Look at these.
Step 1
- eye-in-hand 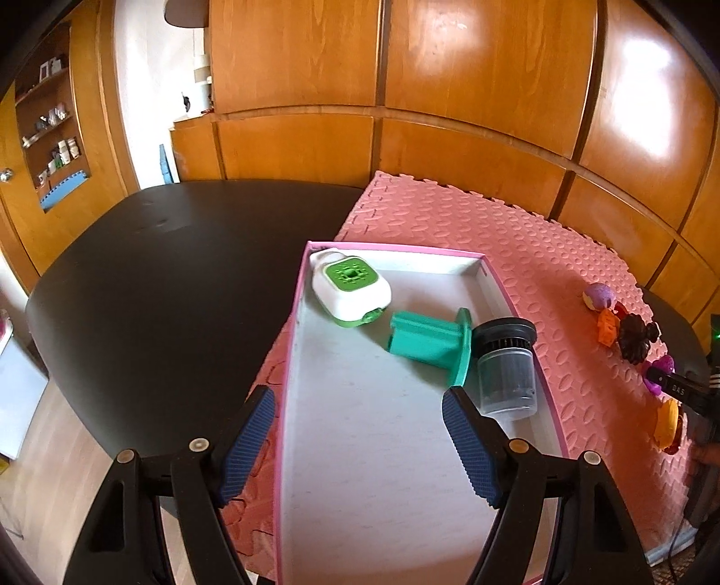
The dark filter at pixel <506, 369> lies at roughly 0.165 meters from the camera.
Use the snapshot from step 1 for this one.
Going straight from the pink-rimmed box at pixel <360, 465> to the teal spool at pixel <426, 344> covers 0.096 meters.
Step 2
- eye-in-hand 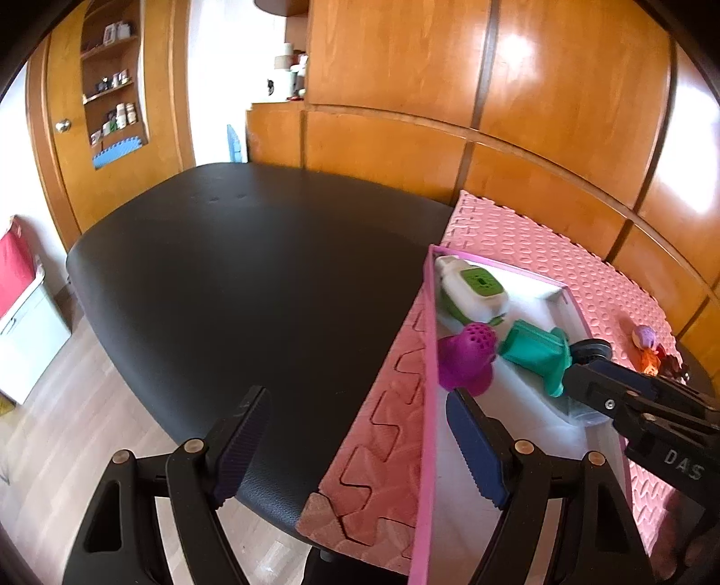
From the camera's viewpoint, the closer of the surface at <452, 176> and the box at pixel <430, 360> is the box at pixel <430, 360>.
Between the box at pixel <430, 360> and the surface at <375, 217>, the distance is 0.306 meters.
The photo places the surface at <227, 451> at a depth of 0.070 meters.
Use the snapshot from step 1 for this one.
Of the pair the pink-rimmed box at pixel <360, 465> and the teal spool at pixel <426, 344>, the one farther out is the teal spool.
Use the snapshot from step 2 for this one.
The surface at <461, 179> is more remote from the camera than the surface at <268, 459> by 0.329 meters.
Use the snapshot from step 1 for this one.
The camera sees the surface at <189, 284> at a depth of 0.298 meters.
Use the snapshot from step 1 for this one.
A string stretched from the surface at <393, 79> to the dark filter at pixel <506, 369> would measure 0.483 meters.
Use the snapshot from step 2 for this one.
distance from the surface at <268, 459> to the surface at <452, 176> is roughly 0.565 meters
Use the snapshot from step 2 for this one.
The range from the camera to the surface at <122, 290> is 0.287 meters.
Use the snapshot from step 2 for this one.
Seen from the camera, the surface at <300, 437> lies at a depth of 0.175 meters.
